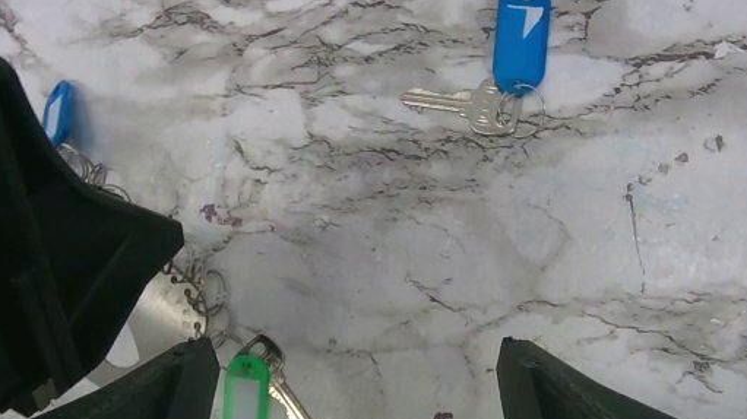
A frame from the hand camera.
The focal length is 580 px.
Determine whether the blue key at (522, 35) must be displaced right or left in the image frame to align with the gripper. Left.
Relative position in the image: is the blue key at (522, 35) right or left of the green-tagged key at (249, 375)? Right.
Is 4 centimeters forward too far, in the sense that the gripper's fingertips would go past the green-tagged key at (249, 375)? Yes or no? No.
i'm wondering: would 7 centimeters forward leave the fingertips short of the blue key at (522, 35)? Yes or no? Yes.
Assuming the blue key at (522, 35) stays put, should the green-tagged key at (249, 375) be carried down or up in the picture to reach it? Up.
